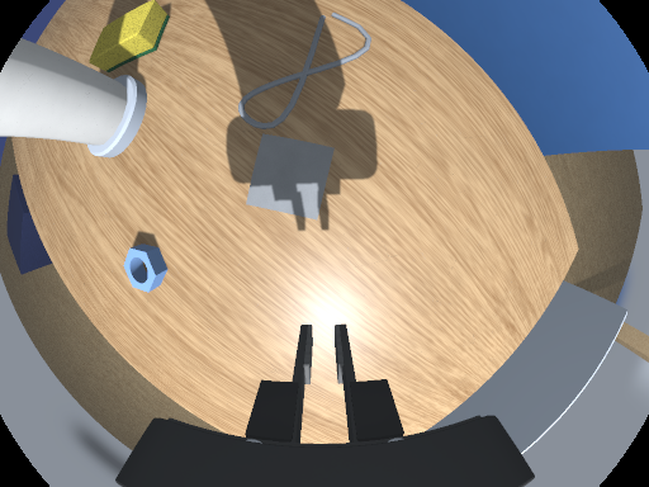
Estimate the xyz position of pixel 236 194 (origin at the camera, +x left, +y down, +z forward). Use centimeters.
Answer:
(7.0, -3.9, 17.0)

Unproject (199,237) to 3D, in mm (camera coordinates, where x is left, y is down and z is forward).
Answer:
(107, -5, 175)

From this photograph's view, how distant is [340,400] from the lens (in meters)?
0.214

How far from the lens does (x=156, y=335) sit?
193mm

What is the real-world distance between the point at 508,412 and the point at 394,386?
0.294 m

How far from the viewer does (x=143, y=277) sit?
0.172 m

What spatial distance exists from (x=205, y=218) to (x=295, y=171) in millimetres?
85

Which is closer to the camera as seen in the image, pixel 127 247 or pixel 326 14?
pixel 326 14

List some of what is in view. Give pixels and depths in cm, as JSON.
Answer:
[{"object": "tile", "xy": [289, 175], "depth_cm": 16.4}, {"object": "nut", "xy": [138, 269], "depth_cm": 17.0}]

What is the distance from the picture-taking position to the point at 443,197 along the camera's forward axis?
6.93 inches

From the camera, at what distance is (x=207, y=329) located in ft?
0.630

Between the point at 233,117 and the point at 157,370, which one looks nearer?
the point at 233,117

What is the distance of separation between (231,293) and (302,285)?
0.210ft

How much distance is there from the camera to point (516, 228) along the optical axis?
0.184m

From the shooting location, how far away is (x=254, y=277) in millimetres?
183

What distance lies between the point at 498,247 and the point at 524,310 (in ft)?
0.374

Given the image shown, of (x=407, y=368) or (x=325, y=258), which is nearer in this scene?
(x=325, y=258)

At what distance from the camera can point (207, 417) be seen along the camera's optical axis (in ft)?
0.724
